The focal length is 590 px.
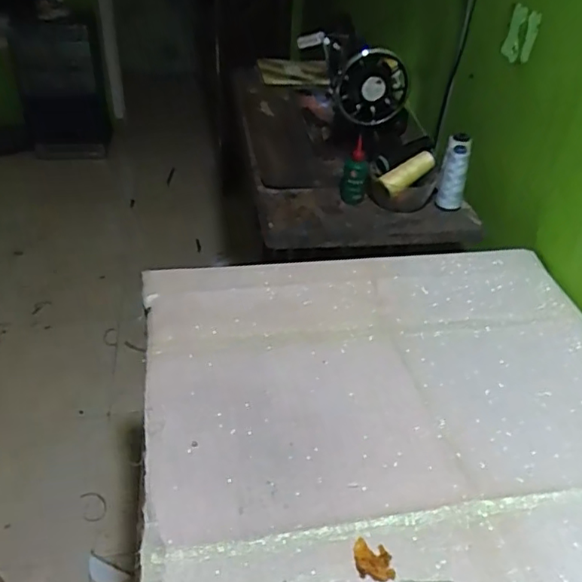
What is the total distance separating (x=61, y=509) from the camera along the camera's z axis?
1.324 meters

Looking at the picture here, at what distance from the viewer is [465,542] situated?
1.818 ft

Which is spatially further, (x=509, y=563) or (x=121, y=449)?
(x=121, y=449)

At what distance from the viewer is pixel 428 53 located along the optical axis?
1.168 metres

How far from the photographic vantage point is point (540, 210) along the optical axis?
0.897 metres

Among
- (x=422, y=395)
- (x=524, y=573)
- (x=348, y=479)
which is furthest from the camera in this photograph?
(x=422, y=395)

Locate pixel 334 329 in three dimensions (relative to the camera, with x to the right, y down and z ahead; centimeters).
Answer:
(5.8, 5.1, 78.3)

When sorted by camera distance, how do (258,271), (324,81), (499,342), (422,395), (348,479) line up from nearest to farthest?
(348,479) < (422,395) < (499,342) < (258,271) < (324,81)

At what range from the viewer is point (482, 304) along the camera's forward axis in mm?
825

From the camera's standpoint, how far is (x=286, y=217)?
984 mm

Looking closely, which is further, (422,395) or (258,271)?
(258,271)

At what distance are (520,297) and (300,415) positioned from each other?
380 mm

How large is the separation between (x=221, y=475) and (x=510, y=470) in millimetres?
300

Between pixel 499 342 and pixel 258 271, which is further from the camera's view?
pixel 258 271

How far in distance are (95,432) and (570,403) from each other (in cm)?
115.3

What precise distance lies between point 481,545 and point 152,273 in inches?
21.47

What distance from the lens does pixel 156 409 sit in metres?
0.665

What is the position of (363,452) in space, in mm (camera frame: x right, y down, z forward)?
(78, 173, 634)

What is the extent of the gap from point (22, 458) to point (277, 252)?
892mm

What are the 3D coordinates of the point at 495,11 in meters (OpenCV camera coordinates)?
(0.331, -0.454, 0.954)

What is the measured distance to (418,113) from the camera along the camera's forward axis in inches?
49.11

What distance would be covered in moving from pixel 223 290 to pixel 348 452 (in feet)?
0.984

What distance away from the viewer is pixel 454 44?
106.5cm
